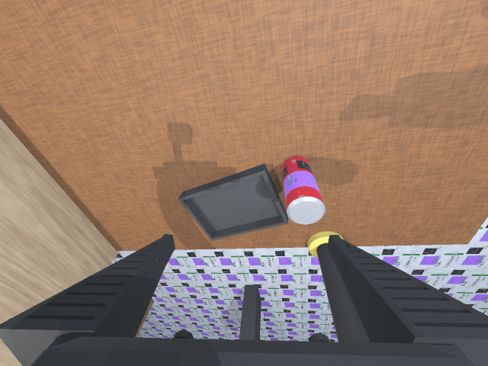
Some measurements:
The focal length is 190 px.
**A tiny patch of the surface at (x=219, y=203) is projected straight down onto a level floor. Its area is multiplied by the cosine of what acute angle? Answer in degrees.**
0°

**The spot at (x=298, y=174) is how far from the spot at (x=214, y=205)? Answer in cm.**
23.1 cm

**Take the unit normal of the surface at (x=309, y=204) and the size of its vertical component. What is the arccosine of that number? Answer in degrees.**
2°

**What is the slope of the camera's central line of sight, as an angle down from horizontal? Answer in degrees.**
55°

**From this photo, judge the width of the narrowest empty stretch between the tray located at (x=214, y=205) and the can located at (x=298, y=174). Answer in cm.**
2.7 cm

